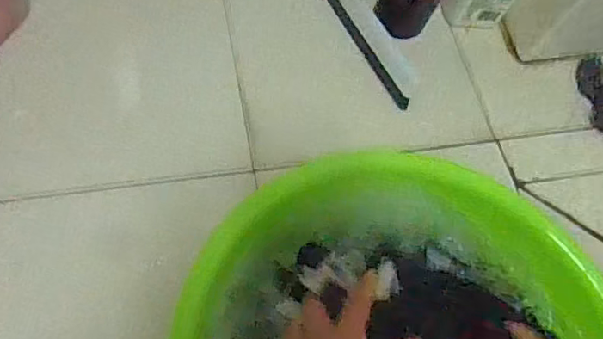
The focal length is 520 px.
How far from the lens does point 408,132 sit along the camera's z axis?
648 millimetres

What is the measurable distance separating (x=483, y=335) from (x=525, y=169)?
247 millimetres

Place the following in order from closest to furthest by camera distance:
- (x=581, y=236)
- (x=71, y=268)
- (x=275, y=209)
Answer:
(x=275, y=209)
(x=71, y=268)
(x=581, y=236)

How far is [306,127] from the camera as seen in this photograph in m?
0.630

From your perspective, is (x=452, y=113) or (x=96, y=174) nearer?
(x=96, y=174)

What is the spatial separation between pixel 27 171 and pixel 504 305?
501mm

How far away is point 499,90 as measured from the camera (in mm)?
696

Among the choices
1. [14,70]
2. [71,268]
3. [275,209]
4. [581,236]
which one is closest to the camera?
[275,209]

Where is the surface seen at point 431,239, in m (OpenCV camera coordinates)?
(0.116, 0.062, 0.507)

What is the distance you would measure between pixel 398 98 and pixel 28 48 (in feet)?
1.510

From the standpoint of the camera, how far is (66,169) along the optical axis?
57.8 centimetres

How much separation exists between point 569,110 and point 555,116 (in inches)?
0.85

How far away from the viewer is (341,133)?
632 millimetres

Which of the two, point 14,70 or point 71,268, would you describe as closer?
point 71,268

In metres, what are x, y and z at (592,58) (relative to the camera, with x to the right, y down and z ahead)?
(0.374, -0.149, 0.726)

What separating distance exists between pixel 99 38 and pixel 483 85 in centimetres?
49.3

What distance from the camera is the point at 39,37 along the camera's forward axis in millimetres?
597

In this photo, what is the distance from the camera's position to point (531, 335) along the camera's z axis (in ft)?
1.418

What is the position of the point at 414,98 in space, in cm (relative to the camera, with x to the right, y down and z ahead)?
(13.7, -9.1, 66.7)

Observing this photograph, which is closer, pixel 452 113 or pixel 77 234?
pixel 77 234

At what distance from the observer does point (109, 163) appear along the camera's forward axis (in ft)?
1.951

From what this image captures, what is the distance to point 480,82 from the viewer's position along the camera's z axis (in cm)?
69.8

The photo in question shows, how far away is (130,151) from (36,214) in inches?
4.99
